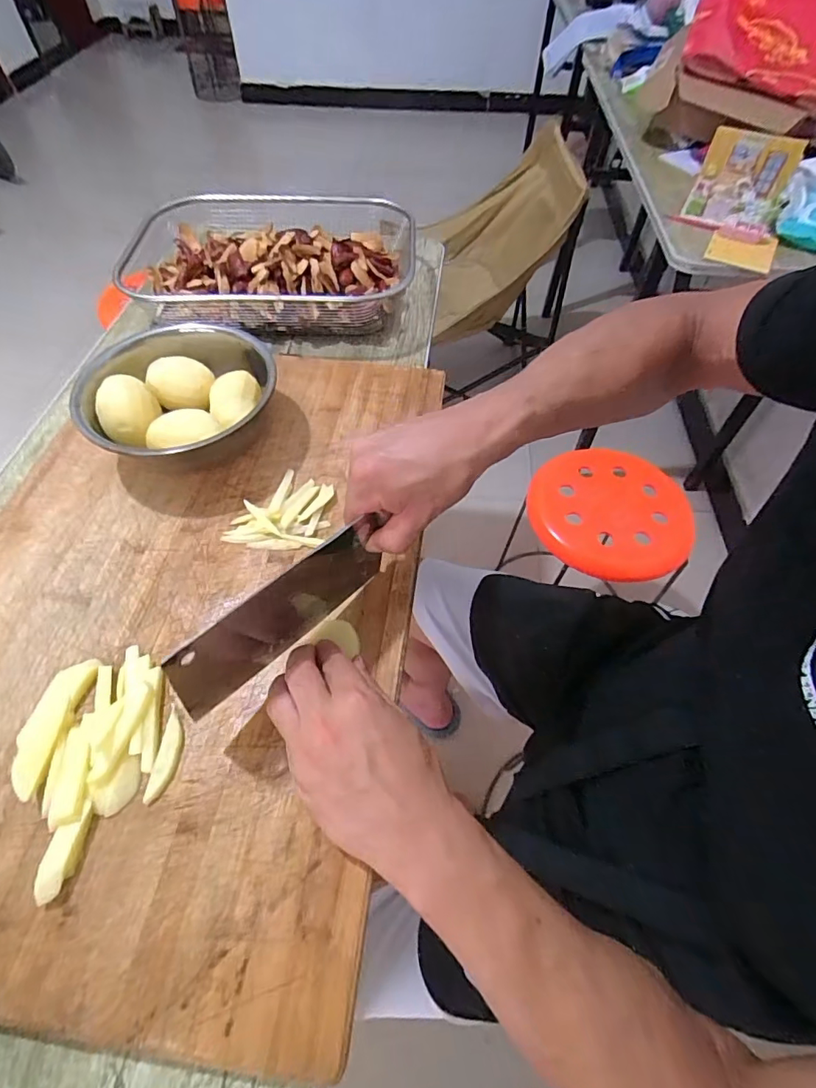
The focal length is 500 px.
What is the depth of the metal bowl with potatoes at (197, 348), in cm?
50.5
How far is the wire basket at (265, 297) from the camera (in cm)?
67.6
